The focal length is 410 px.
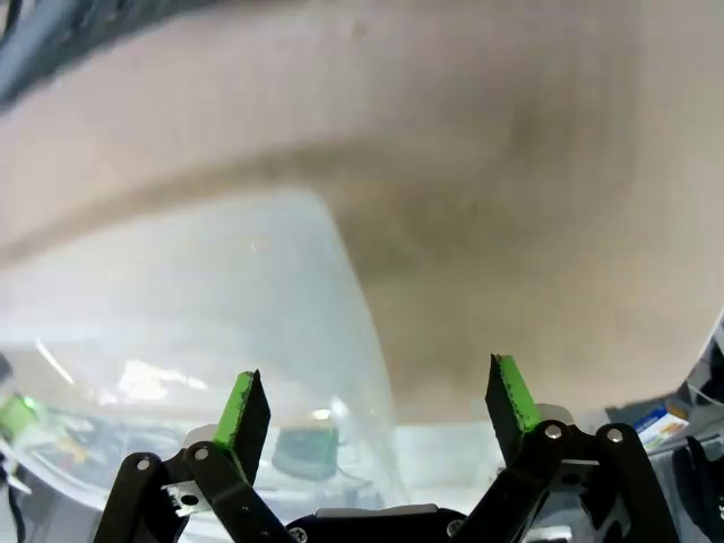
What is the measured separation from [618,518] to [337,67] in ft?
0.540

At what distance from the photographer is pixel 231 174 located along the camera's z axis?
0.172 meters

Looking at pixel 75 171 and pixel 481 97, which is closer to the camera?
pixel 481 97

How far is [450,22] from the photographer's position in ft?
0.407

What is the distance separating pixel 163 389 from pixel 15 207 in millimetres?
178

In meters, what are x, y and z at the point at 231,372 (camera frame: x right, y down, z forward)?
(-0.089, 0.063, 0.266)

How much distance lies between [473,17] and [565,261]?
12.2 cm

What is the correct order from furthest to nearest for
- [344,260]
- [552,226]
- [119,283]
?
[119,283], [344,260], [552,226]

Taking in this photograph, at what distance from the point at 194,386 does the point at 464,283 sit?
20.9 cm

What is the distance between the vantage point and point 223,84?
0.145 m

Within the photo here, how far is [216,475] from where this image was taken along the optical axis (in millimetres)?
88

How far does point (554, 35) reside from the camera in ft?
0.397

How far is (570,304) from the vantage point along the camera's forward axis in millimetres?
203

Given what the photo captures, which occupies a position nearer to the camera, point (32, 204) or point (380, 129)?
point (380, 129)

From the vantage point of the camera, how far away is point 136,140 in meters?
0.162

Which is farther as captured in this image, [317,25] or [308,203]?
[308,203]

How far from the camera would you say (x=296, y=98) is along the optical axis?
0.148 metres

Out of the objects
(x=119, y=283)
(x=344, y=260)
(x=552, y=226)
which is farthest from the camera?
(x=119, y=283)

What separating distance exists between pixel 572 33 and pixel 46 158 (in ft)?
0.830

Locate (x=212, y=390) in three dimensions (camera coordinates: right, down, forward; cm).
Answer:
(-11.0, 8.2, 28.3)

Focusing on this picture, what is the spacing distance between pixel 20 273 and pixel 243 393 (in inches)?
9.32

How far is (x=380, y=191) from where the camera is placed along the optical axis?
17.2cm

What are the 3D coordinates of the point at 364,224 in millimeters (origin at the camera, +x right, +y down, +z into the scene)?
(1, -25, 184)
